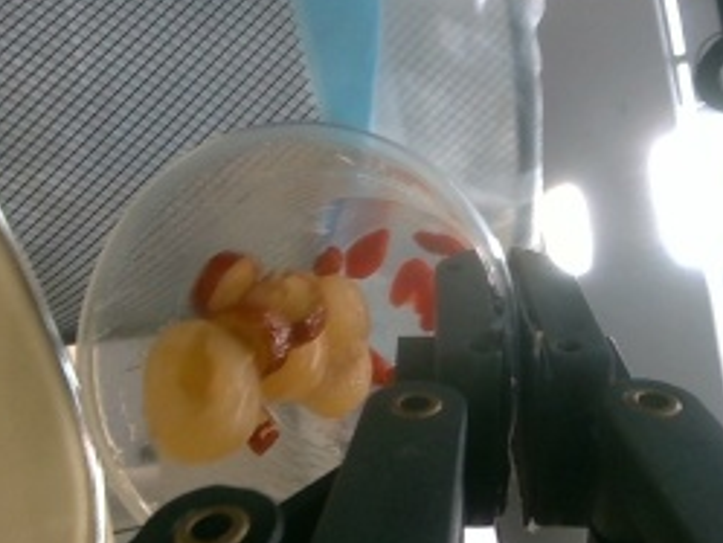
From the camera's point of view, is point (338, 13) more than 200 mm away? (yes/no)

No

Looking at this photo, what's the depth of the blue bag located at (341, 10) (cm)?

17.0

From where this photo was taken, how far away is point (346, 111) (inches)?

7.1

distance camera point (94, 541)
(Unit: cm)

15.8

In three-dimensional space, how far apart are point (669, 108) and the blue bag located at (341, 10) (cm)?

153.7

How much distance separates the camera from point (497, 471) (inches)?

3.1

